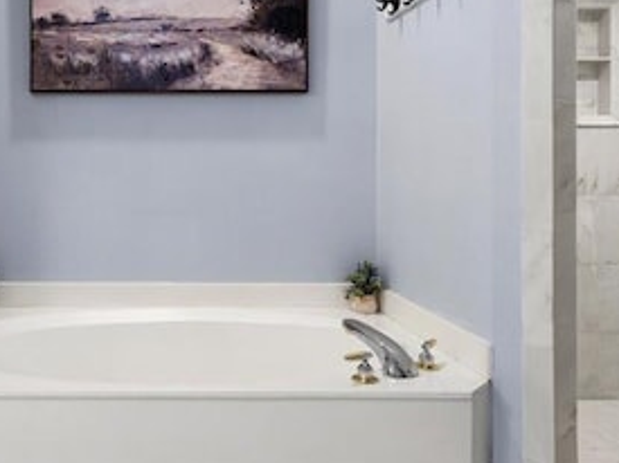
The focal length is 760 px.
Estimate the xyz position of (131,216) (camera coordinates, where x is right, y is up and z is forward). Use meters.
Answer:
(-0.73, 0.06, 3.05)

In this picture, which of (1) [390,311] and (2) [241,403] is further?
(1) [390,311]

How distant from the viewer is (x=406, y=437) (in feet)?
7.32

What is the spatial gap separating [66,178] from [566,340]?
6.19ft

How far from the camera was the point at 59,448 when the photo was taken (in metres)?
2.06

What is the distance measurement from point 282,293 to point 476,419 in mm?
1093

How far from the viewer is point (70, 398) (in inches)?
80.8

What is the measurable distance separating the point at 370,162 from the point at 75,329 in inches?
53.7

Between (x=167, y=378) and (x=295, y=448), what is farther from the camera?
(x=167, y=378)

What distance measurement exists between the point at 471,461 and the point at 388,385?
0.30 metres

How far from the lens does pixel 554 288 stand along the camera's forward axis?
214cm

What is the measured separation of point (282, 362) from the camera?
293 centimetres

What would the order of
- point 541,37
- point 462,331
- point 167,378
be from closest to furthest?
point 541,37 < point 462,331 < point 167,378

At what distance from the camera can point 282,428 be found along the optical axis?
2.17 m

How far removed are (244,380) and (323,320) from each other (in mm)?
377

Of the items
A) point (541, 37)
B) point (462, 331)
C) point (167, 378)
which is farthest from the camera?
point (167, 378)

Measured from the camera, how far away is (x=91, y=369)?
283 cm

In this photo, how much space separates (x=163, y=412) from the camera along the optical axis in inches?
83.0

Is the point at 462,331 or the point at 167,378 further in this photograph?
the point at 167,378

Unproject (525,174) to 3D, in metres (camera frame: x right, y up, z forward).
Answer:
(0.56, 0.16, 2.16)

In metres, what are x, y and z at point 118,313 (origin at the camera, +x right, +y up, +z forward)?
(-0.75, -0.32, 2.96)

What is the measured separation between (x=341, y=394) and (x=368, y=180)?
125cm

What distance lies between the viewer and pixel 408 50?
2.87 metres
